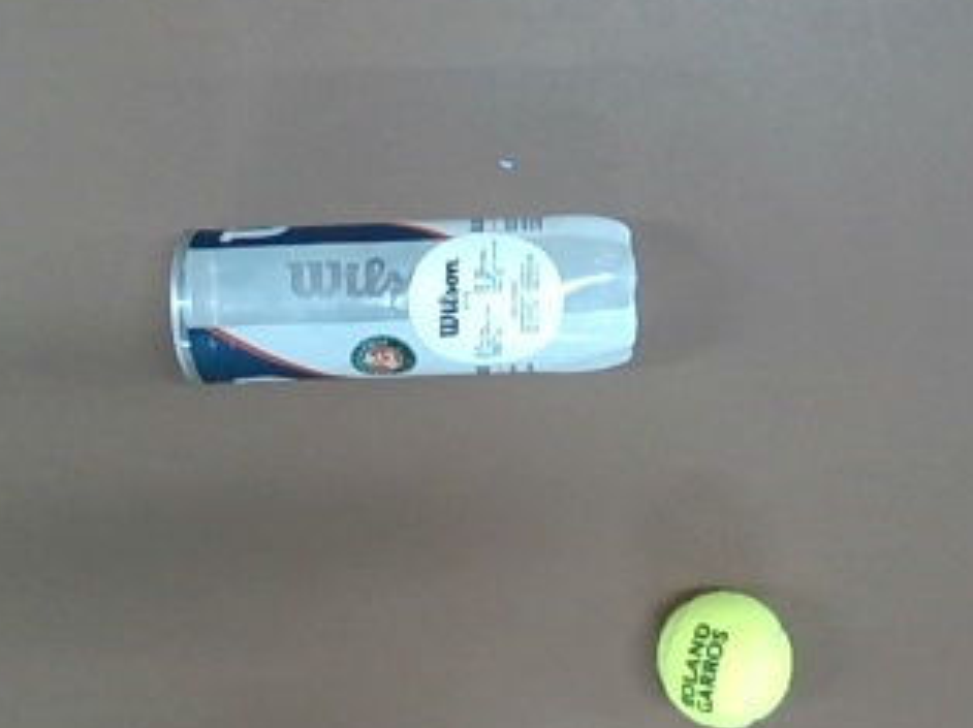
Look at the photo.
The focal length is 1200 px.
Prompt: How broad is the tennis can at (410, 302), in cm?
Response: roughly 6.9 cm

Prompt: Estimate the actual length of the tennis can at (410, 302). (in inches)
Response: roughly 8.4 in

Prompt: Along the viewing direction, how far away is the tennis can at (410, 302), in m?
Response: roughly 0.539 m

